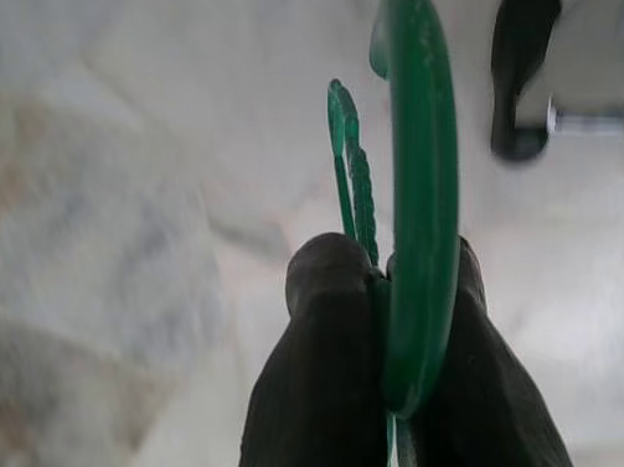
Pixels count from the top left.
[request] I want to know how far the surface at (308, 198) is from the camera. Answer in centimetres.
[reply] 62.1 centimetres
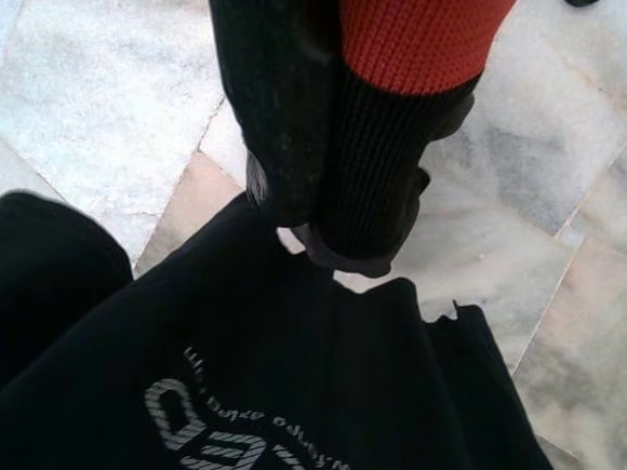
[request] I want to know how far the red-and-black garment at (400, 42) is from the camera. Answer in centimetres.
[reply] 5.6 centimetres
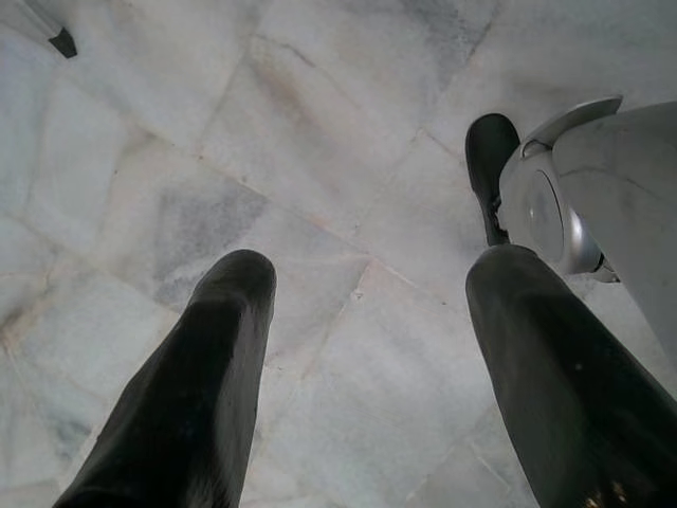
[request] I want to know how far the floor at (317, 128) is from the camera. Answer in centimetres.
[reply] 59.6 centimetres
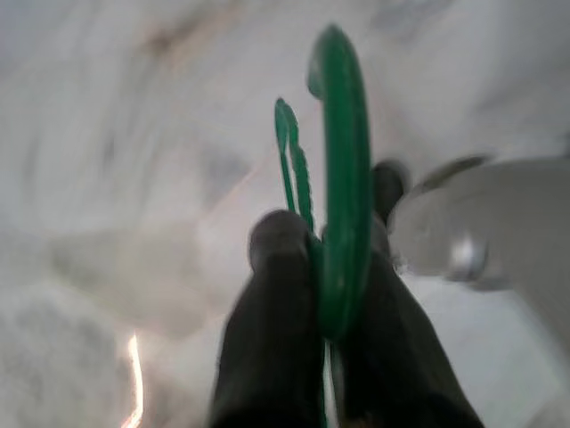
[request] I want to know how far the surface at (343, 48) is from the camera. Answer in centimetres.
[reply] 6.4 centimetres
